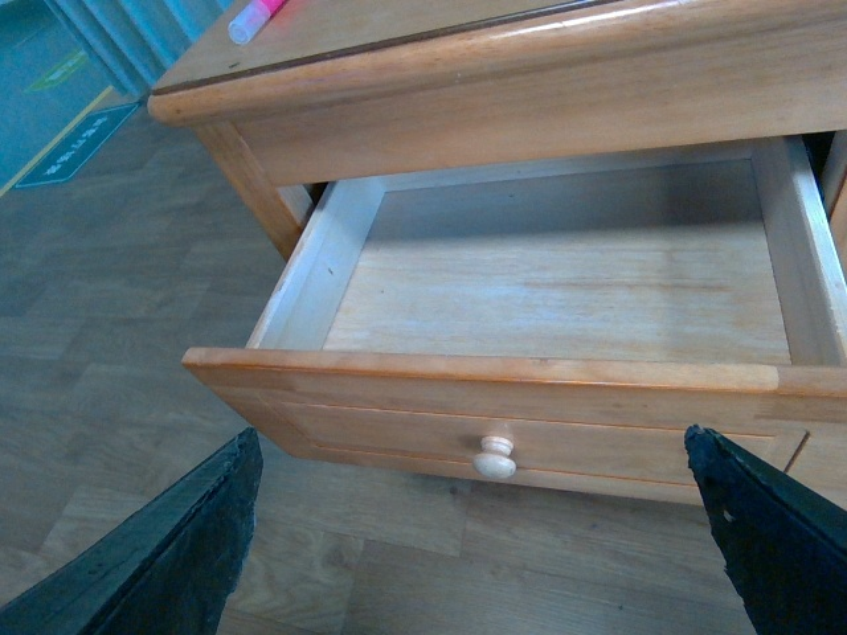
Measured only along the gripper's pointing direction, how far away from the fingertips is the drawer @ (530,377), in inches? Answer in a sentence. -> The fingertips would draw level with the drawer @ (530,377) after a forward move of 4.8 inches.
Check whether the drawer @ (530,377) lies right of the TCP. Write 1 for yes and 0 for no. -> 1
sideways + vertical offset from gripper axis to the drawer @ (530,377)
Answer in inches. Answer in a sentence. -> The sideways and vertical offset from the gripper's axis to the drawer @ (530,377) is 1.6 inches to the right and 2.9 inches down.
